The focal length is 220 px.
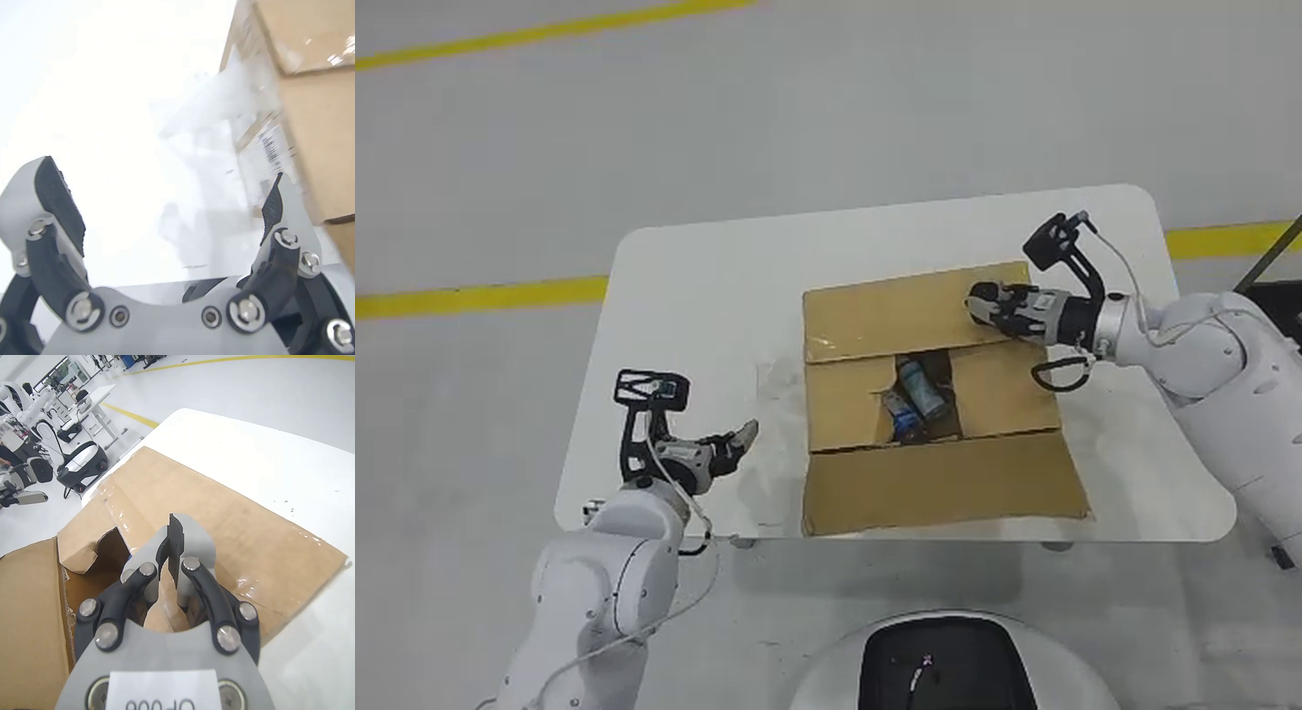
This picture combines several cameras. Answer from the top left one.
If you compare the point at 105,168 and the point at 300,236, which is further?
the point at 105,168

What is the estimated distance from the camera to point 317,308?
0.076 m

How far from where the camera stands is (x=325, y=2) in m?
0.183

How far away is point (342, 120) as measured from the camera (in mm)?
167

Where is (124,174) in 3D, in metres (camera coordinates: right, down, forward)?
(-0.082, -0.005, 0.330)

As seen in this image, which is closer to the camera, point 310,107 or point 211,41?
point 310,107

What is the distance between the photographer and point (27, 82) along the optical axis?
34.9 centimetres

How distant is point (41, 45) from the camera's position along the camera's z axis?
1.176ft

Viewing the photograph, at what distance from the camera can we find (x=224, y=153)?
335mm

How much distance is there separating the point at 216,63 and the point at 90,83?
0.215m

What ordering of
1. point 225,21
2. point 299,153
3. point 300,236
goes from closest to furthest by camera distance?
1. point 300,236
2. point 299,153
3. point 225,21

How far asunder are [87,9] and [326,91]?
426 mm

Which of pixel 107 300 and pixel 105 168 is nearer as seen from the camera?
pixel 107 300

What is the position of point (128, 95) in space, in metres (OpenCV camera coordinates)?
(-0.081, -0.135, 0.346)

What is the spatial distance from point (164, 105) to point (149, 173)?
0.112 metres

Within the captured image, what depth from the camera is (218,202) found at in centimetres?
32.6

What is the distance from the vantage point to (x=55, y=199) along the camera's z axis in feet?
0.304

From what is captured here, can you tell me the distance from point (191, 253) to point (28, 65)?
0.426m

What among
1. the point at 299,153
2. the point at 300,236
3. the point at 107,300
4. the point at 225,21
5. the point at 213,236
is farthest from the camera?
the point at 225,21

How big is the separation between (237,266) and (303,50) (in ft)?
0.895

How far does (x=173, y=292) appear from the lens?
318mm

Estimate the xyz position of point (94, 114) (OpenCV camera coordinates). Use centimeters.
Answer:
(-13.6, -10.3, 34.2)

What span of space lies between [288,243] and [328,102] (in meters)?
0.140
